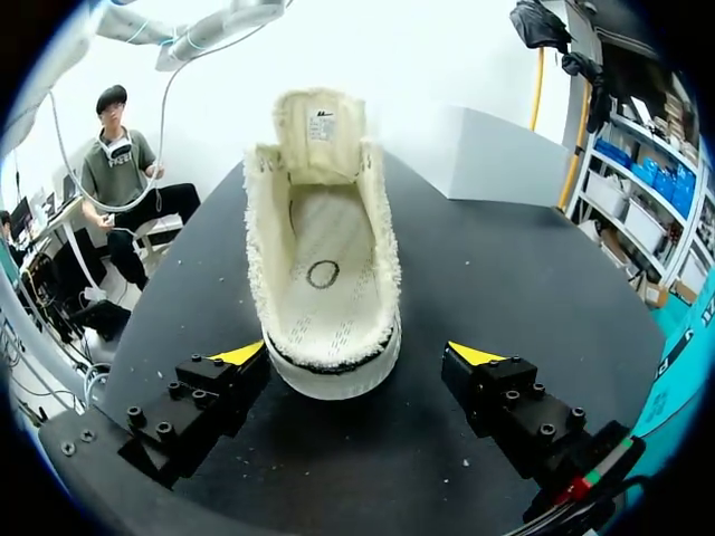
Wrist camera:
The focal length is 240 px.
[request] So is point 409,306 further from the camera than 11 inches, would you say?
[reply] No.
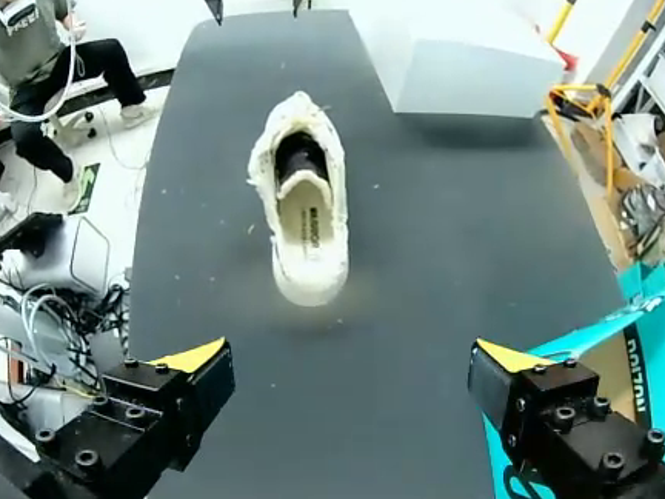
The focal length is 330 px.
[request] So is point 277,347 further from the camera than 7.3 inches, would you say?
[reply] Yes.
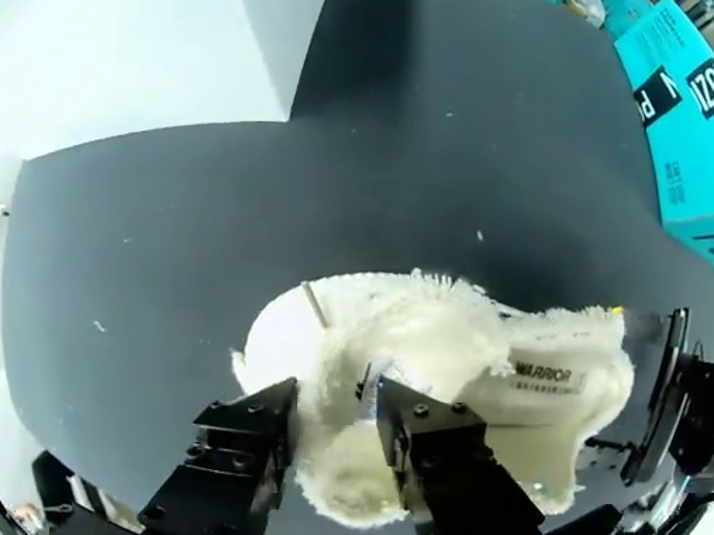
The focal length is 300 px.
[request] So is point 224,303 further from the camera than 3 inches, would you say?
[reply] Yes.
